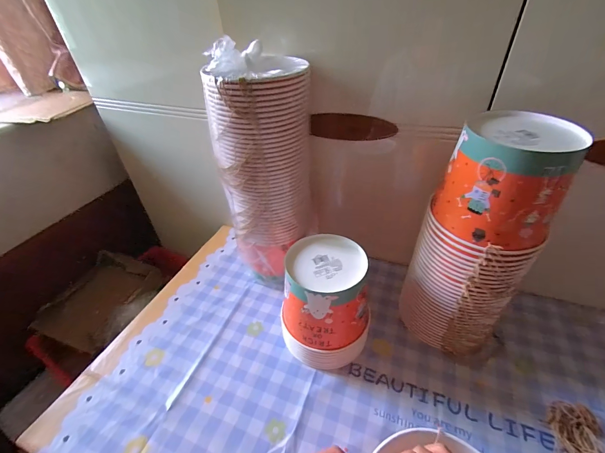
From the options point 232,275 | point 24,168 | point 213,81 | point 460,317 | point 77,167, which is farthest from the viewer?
point 77,167

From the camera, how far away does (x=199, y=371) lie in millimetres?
529

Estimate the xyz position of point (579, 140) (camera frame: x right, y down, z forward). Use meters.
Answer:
(0.312, -0.097, 0.332)

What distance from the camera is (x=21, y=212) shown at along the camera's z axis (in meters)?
0.867

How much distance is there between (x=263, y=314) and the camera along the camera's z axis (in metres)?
0.629

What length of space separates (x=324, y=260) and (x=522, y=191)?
0.280m

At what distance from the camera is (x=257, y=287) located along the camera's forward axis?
68.2 cm

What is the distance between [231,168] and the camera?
0.507 meters

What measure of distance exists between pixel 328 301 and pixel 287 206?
20.2 centimetres

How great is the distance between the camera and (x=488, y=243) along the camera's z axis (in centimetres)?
38.3

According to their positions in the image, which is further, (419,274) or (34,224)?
(34,224)

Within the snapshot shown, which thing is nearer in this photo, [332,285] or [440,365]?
[332,285]

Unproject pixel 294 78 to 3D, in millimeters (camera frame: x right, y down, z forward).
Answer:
(-12, -220, 440)

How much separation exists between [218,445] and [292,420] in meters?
0.114

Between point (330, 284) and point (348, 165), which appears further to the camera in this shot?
point (348, 165)

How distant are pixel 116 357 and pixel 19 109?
88.1cm

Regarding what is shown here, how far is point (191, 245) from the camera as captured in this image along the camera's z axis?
3.999 ft

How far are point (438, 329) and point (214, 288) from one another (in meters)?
0.474

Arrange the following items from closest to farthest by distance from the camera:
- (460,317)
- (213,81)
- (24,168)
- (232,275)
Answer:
(213,81) → (460,317) → (232,275) → (24,168)

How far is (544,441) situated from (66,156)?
1.327m

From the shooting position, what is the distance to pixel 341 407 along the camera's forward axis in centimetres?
47.8

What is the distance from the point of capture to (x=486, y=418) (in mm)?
461

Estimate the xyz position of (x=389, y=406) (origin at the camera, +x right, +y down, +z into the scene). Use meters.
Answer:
(0.141, 0.291, 0.477)
